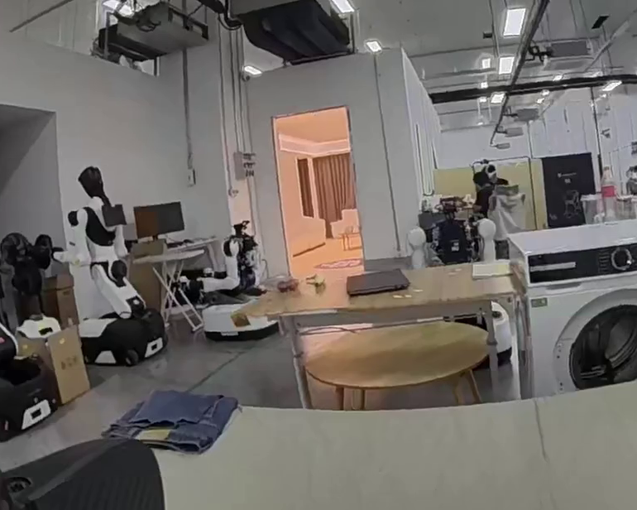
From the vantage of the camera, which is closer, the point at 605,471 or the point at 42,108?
the point at 605,471

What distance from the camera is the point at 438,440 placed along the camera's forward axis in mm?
880

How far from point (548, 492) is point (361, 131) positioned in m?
6.013

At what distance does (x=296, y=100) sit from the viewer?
644.1 centimetres

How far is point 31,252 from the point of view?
4.025 m

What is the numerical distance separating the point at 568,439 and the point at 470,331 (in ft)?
4.027

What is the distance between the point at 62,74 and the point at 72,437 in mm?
3917

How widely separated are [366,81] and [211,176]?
247.0 centimetres

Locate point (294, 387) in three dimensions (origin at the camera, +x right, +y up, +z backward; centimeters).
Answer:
(-15.6, -78.4, -275.0)

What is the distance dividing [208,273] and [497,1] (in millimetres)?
7766

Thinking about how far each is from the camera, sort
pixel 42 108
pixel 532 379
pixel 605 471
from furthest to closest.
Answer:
pixel 42 108 → pixel 532 379 → pixel 605 471

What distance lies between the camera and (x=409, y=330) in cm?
216.0

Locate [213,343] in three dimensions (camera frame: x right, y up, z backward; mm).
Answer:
(-920, -756, -4006)

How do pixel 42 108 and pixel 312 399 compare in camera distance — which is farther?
pixel 42 108

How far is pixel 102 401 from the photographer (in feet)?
9.220

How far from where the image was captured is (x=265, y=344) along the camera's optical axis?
3779mm

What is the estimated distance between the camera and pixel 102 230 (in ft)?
11.674

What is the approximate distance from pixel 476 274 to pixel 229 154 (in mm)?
5105

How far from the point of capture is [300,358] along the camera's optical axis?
6.243 ft

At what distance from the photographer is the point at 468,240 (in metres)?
2.704

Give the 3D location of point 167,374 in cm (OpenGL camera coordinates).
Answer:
(-109.3, -84.9, -324.4)

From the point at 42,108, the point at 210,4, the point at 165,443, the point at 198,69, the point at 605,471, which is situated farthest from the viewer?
the point at 198,69

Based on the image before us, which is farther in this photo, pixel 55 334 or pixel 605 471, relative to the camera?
pixel 55 334
